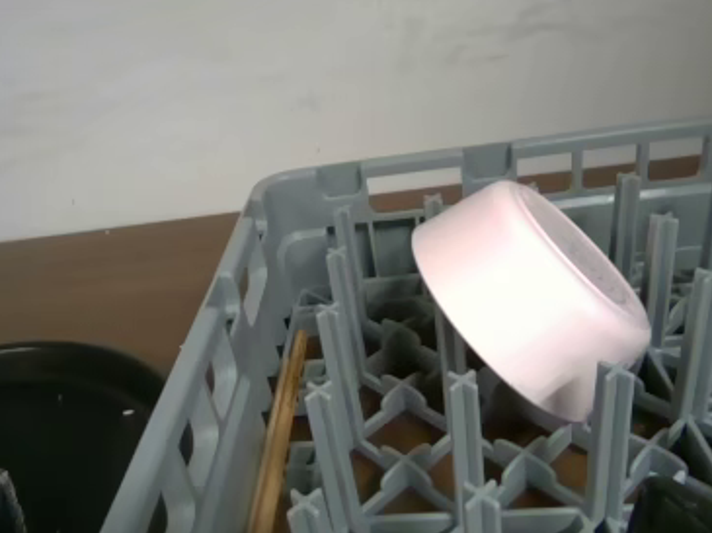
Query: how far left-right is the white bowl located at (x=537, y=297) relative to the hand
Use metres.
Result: 0.088 metres to the right.
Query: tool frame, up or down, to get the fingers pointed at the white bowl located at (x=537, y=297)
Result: Down.
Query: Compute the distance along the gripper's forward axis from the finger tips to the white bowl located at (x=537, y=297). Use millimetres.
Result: Approx. 157 millimetres.
